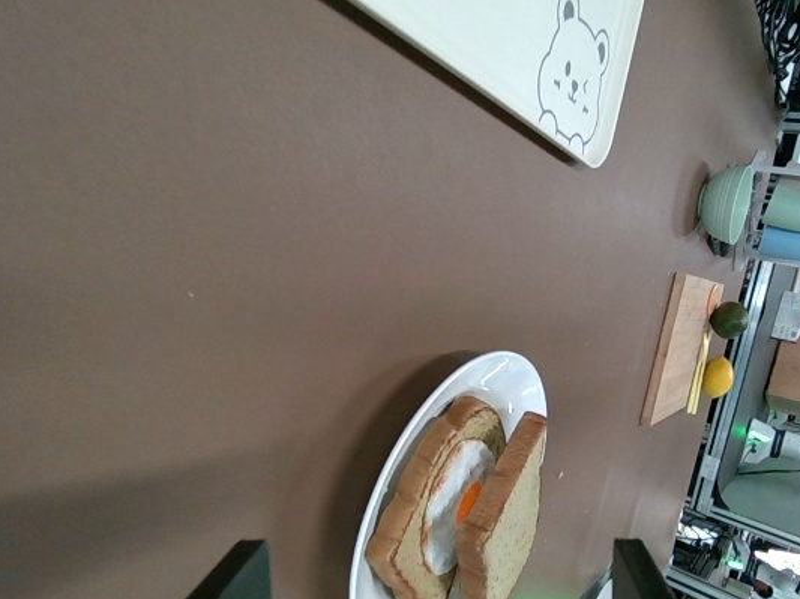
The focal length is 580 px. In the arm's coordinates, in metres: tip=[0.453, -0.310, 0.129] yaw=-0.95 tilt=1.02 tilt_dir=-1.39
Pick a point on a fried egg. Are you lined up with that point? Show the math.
Fried egg: at (469, 466)
Where the gripper would land if lowered vertically: (172, 406)
Offset right in the image ~ 0.156 m
Offset up in the image ~ -0.122 m
Image right, in the arm's axes = (cos(yaw), sin(yaw)) = (cos(-0.95), sin(-0.95)) = (0.582, -0.813)
Image up, in the arm's axes = (-sin(yaw), cos(yaw)) = (0.813, 0.582)
Move = offset right * image right + offset up * image up = 0.156 * (0.582, -0.813) + (-0.122) * (0.813, 0.582) = (-0.008, -0.198) m
Target = tip + move = (0.453, -0.310) + (-0.008, -0.198) = (0.445, -0.508) m
Distance to move = sqrt((-0.008)**2 + (-0.198)**2) = 0.198 m
Lined up (within 0.02 m)? 0.198 >= 0.02, so no
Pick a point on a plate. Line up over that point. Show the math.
Plate: at (499, 377)
Where the gripper would land if lowered vertically: (172, 406)
Offset right in the image ~ 0.211 m
Offset up in the image ~ -0.086 m (measured parallel to the ground, though from here the point appears above the landing spot)
Image right, in the arm's axes = (cos(yaw), sin(yaw)) = (cos(-0.95), sin(-0.95)) = (0.582, -0.813)
Image up, in the arm's axes = (-sin(yaw), cos(yaw)) = (0.813, 0.582)
Move = offset right * image right + offset up * image up = 0.211 * (0.582, -0.813) + (-0.086) * (0.813, 0.582) = (0.053, -0.222) m
Target = tip + move = (0.453, -0.310) + (0.053, -0.222) = (0.506, -0.532) m
Distance to move = sqrt(0.053**2 + (-0.222)**2) = 0.228 m
Lined up before moving (within 0.02 m)? 0.228 >= 0.02, so no
